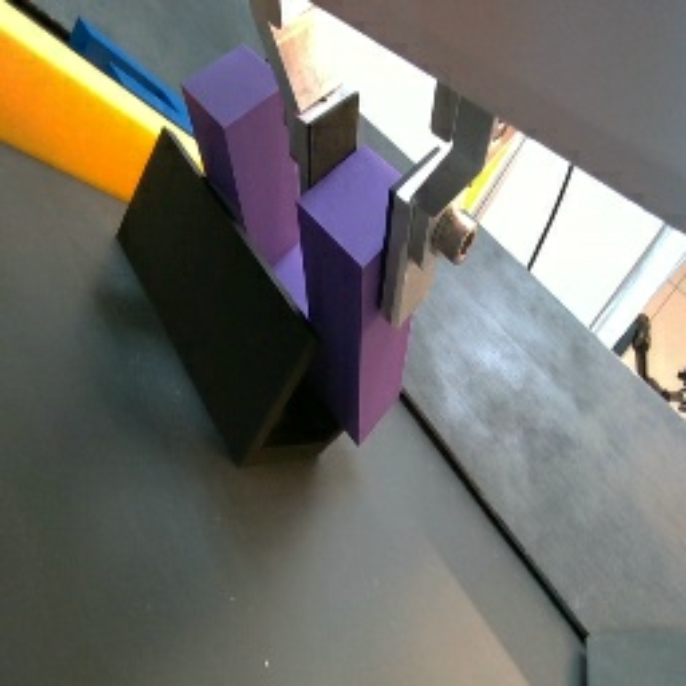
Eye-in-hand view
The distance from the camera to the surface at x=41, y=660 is 3.1 inches.
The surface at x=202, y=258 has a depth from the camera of 7.0 inches.
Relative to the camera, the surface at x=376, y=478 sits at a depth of 9.3 inches.
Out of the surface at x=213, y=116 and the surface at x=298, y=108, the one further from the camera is the surface at x=213, y=116.
